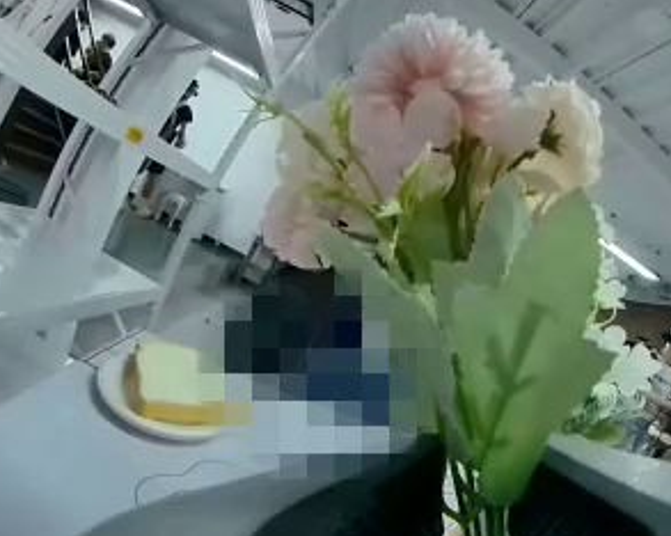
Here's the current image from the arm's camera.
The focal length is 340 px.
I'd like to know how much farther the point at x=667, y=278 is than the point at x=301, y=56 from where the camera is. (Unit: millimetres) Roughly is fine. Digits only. 1658
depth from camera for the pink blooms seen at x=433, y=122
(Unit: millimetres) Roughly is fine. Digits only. 106
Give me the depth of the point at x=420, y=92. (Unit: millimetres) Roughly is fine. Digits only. 109
